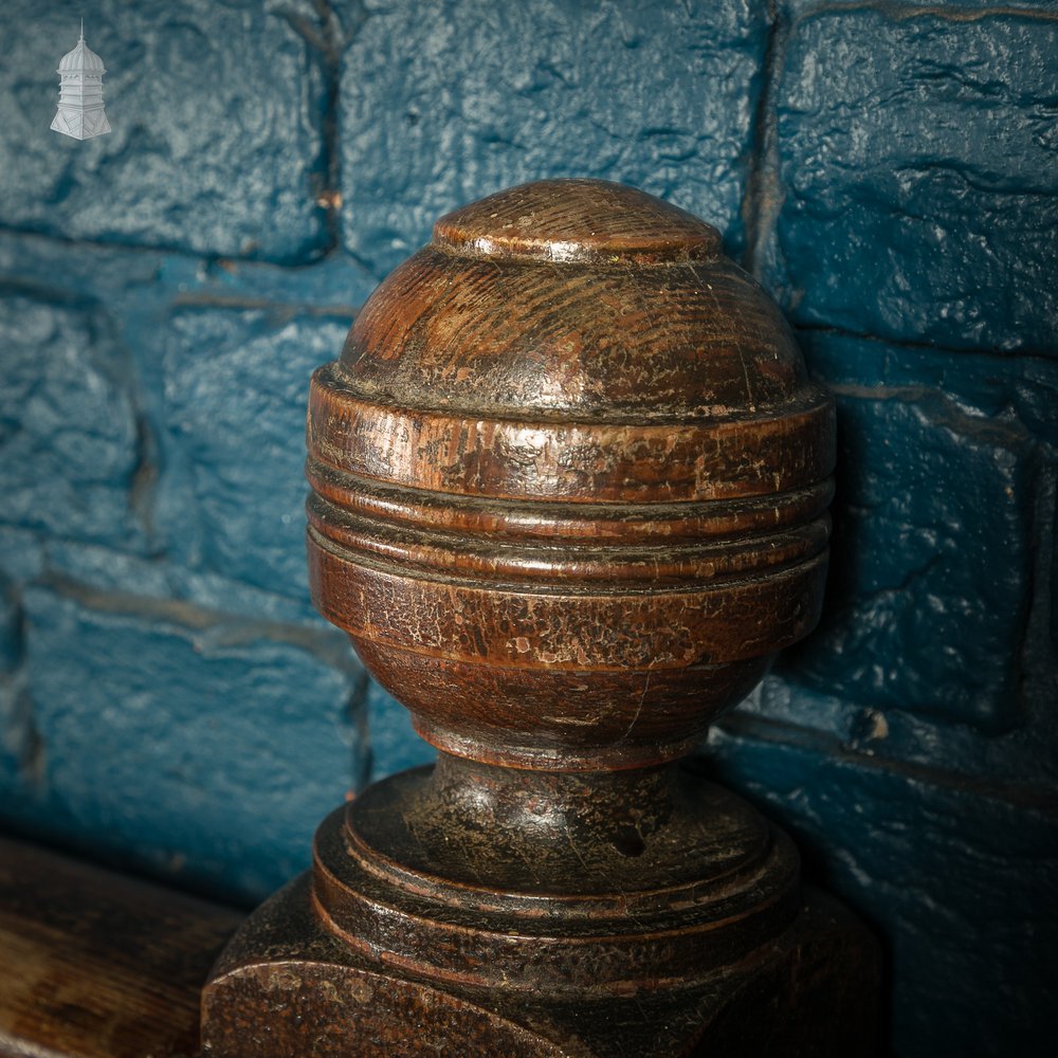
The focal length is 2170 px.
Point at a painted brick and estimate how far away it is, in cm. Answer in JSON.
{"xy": [928, 555], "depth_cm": 48.2}
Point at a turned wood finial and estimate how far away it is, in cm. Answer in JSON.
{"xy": [570, 480], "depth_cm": 39.4}
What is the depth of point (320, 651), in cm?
57.9
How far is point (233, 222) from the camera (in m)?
0.559
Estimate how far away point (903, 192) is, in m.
0.466
